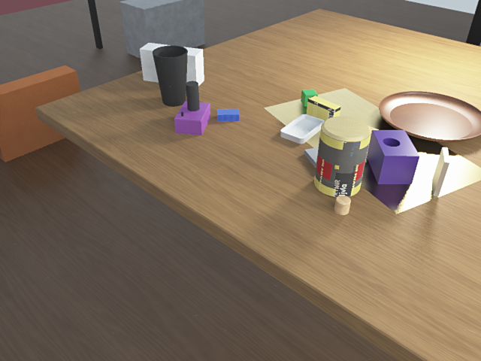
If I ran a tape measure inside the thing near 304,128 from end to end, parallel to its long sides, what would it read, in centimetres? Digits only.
8
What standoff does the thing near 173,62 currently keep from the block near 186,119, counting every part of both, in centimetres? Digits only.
4
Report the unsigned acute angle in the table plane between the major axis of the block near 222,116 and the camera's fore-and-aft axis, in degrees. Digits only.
86
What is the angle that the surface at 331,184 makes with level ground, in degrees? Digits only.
90
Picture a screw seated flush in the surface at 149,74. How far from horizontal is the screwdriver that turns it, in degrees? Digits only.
0
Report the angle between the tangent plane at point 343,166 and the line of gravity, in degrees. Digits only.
0
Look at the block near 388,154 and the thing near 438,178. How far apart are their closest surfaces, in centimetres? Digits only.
3
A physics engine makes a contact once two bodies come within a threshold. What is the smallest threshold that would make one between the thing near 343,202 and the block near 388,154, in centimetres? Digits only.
9
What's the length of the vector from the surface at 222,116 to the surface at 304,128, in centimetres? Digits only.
17
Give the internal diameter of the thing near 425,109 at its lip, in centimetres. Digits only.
20
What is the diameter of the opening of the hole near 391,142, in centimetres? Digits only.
3
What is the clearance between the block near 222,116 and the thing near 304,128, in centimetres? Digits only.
10
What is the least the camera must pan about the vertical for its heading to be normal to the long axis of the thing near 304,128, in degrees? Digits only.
53
